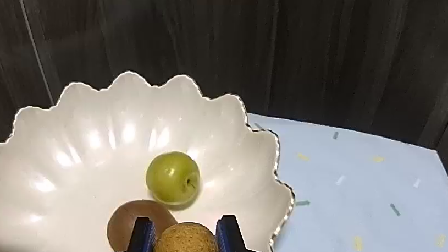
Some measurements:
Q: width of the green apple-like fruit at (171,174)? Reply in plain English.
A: I'd estimate 48 millimeters.
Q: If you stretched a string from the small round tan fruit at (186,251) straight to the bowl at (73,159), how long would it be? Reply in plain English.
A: 276 millimeters
